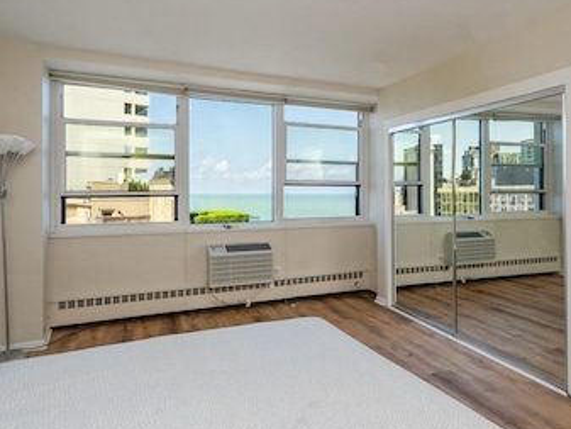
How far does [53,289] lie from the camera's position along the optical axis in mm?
3530

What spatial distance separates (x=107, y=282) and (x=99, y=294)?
0.12 m

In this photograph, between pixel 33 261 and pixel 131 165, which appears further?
pixel 131 165

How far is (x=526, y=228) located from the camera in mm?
3734

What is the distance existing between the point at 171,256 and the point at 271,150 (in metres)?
1.61

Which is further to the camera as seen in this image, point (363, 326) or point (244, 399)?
point (363, 326)

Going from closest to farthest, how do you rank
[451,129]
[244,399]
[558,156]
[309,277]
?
1. [244,399]
2. [558,156]
3. [451,129]
4. [309,277]

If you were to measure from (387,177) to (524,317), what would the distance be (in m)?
1.80

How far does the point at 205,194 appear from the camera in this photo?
421 cm

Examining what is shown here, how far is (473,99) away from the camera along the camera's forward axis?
306cm

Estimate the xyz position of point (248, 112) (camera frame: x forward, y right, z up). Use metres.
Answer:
(4.34, -0.43, 1.20)

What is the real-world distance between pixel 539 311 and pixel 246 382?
297 cm

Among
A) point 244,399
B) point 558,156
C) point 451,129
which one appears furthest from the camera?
point 451,129

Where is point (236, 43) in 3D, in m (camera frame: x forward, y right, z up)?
(2.99, -0.40, 1.40)

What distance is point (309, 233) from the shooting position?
4511 millimetres

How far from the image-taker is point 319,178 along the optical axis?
4.67m

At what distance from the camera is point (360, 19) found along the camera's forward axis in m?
2.57

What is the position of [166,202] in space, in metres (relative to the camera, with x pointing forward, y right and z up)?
(4.06, -1.25, 0.15)

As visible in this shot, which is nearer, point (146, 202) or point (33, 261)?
point (33, 261)

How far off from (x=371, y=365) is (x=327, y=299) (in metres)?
2.85

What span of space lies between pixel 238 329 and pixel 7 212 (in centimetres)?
222

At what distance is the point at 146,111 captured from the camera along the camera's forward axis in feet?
12.6

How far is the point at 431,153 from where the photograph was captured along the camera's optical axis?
3983mm
